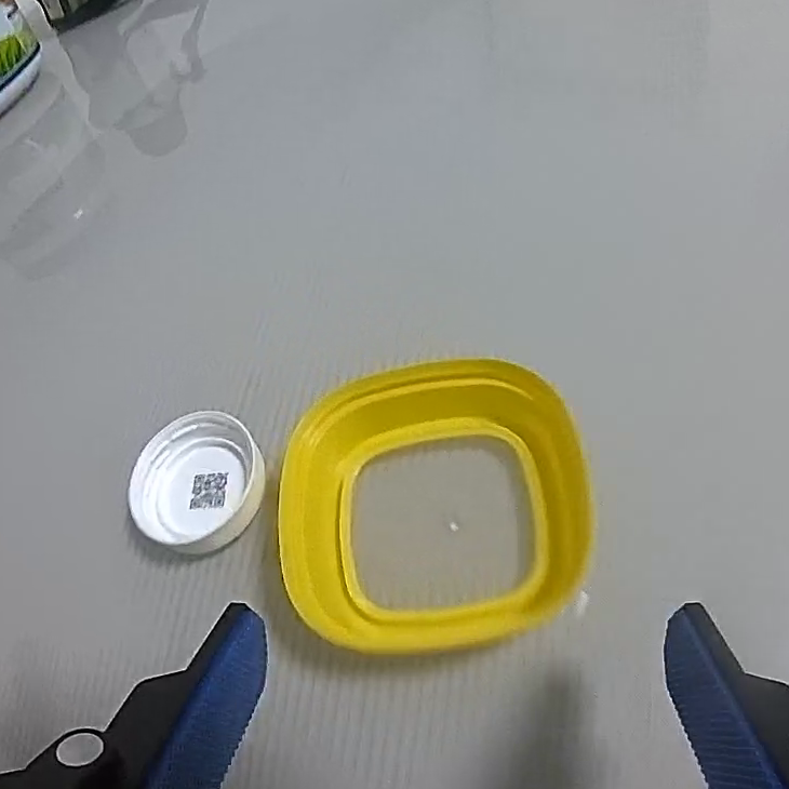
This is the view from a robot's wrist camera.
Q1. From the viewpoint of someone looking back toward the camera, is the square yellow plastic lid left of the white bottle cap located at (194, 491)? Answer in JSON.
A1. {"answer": "yes"}

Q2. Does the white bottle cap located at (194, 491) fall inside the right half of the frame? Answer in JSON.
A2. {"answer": "no"}

